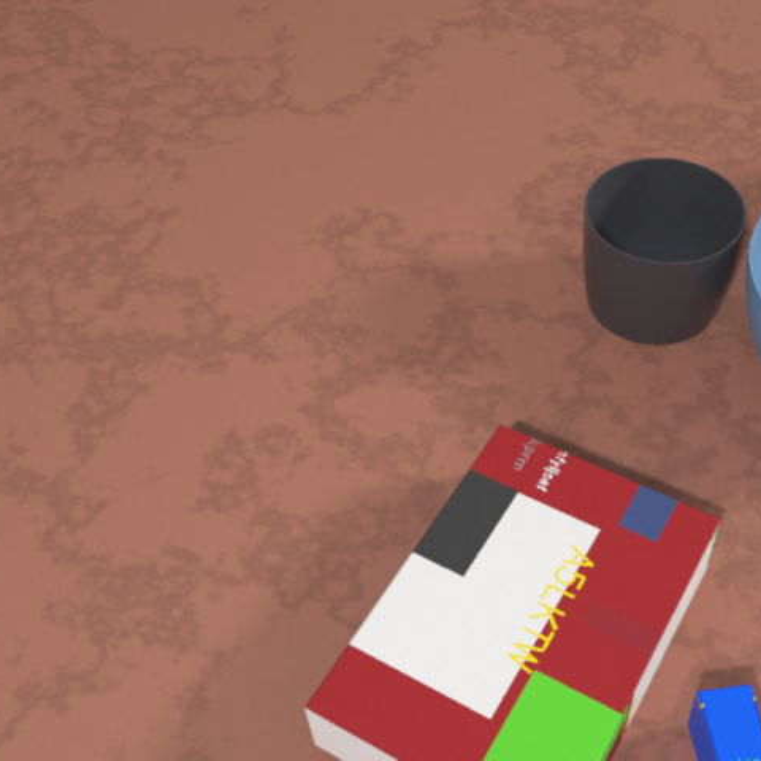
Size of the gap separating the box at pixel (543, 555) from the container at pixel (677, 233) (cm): 8.2 cm
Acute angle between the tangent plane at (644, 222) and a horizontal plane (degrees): 84 deg
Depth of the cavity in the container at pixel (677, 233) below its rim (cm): 4.8 cm
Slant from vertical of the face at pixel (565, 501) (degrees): 90 deg
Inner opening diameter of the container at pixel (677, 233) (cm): 6.3 cm
